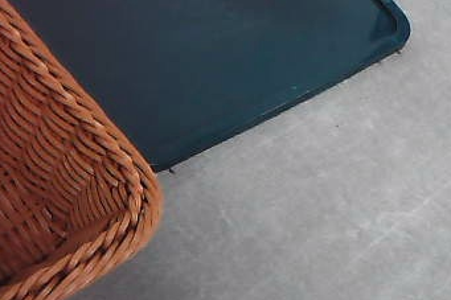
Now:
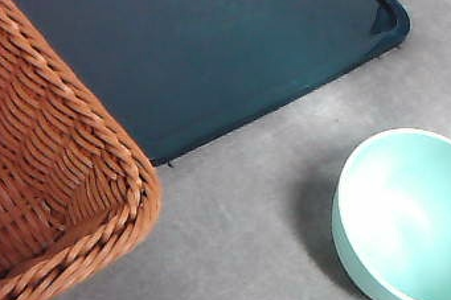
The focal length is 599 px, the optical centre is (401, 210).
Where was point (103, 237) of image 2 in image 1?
[104, 243]
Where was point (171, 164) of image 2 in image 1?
[172, 170]
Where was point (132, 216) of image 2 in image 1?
[133, 222]
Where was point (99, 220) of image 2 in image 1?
[101, 226]
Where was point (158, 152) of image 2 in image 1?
[159, 158]
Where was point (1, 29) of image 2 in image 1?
[3, 36]
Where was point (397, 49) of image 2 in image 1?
[397, 54]
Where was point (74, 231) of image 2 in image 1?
[75, 238]
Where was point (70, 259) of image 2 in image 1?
[71, 266]
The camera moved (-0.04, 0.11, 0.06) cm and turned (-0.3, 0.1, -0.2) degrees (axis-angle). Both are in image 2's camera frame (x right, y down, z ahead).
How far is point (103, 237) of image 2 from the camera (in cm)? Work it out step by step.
Match in image 1: (104, 243)
Lens distortion: small
With the camera's turn undone = (104, 243) rotated by (0.3, -0.1, 0.2) degrees = (103, 239)
Disparity in y = 239 - 237 = 2 px, too small to triangulate
Depth: about 25.9 cm
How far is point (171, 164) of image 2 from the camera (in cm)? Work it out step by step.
Match in image 1: (172, 170)
Lens distortion: small
With the camera's turn undone = (172, 170) rotated by (0.3, -0.1, 0.2) degrees = (171, 166)
Disparity in y = 166 - 164 = 2 px, too small to triangulate
Depth: about 35.4 cm
